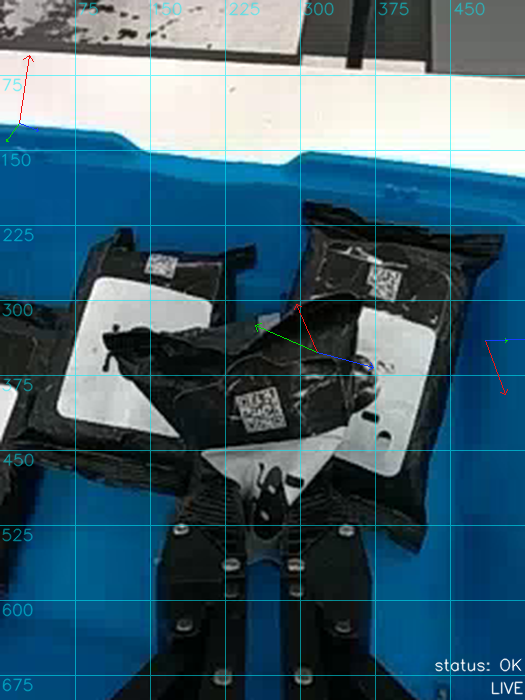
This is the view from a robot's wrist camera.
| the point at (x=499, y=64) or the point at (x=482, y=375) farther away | The point at (x=499, y=64). |
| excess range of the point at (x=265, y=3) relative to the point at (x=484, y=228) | 1495 mm. |
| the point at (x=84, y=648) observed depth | 195 mm. |
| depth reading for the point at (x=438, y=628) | 196 mm. |
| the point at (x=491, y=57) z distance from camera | 1488 mm. |
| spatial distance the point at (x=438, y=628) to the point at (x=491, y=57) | 1806 mm. |
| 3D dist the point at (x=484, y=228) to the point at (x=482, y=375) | 65 mm. |
